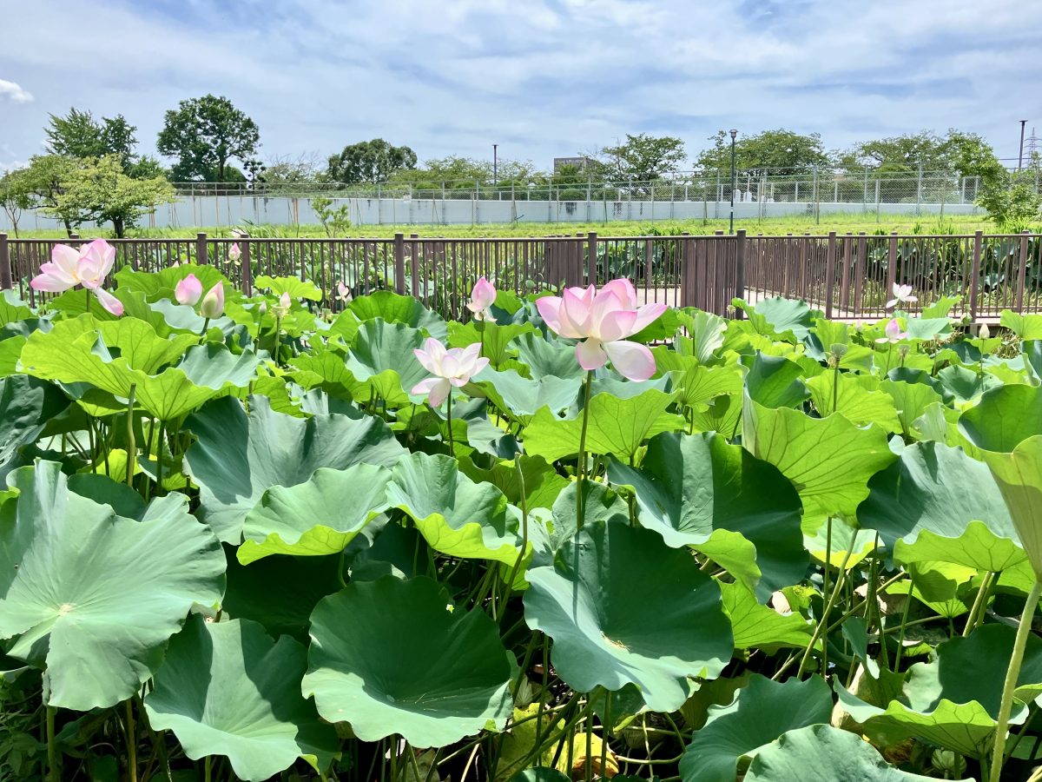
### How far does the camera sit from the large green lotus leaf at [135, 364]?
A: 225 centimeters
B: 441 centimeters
A: 225 centimeters

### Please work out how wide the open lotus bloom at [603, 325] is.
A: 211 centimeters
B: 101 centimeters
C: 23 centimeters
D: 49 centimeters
C: 23 centimeters

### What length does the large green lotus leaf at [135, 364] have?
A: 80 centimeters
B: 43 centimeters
B: 43 centimeters

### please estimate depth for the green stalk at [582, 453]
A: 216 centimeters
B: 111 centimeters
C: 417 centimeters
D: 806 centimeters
A: 216 centimeters

